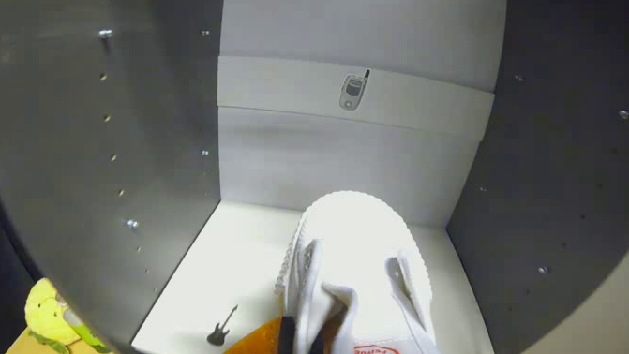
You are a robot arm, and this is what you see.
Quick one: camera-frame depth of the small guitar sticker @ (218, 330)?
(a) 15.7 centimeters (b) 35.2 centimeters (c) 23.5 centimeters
(c) 23.5 centimeters
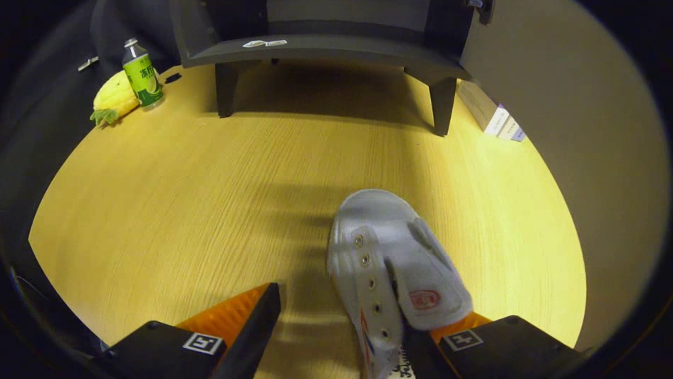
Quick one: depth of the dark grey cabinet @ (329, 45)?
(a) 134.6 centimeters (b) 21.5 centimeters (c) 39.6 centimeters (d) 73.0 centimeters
(b) 21.5 centimeters
